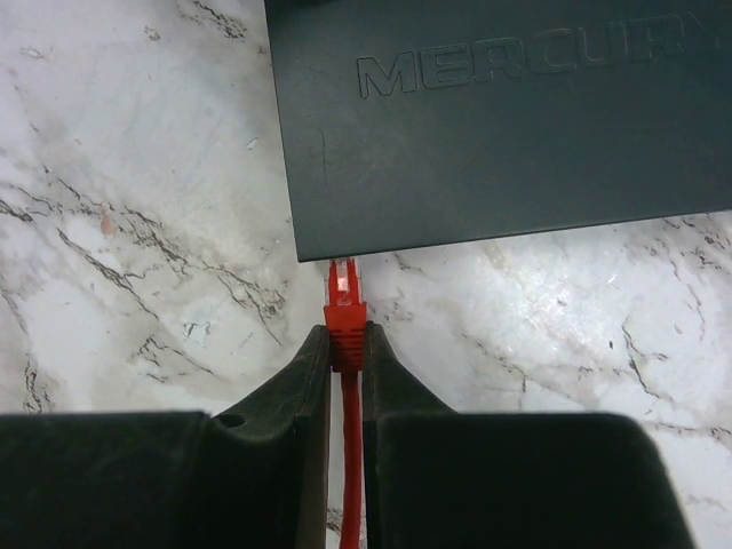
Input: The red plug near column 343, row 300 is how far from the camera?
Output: Approx. 143mm.
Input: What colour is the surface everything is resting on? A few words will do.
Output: White marble look with dark veins
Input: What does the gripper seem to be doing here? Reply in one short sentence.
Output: It seems to be plugging a cable into a flat box or unplugging it.
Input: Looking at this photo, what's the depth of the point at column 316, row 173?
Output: Approx. 129mm.
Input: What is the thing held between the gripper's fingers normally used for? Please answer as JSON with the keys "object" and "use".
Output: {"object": "cable with a plug", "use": "connecting devices to carry data or signals"}
